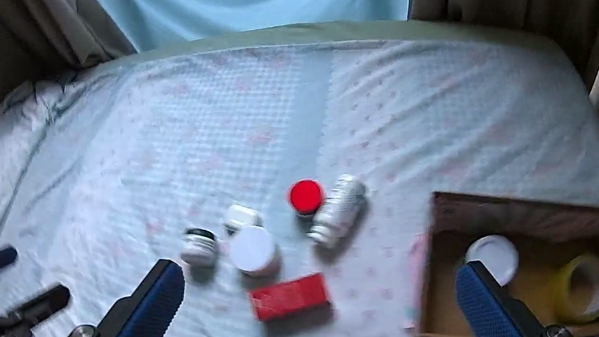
Q1. Express, in the camera's frame, the shift needed to bring the red-lidded jar at x=305, y=197 to the location of the dark-lidded jar at x=199, y=247: left/right, up/down, forward/back.
A: right by 15.7 centimeters, down by 7.5 centimeters and back by 2.4 centimeters B: left by 15.7 centimeters, down by 7.5 centimeters and back by 2.4 centimeters C: right by 15.7 centimeters, up by 7.5 centimeters and back by 2.4 centimeters D: left by 15.7 centimeters, up by 7.5 centimeters and back by 2.4 centimeters
A1. B: left by 15.7 centimeters, down by 7.5 centimeters and back by 2.4 centimeters

Q2. Locate the red box at x=292, y=301 first; is the cardboard box at x=528, y=215 on its left or right side in the image?
A: left B: right
A2. B: right

Q3. From the camera's view, does the red box at x=292, y=301 sit to the right or to the left of the white-lidded jar at x=493, y=258?
A: right B: left
A3. B: left

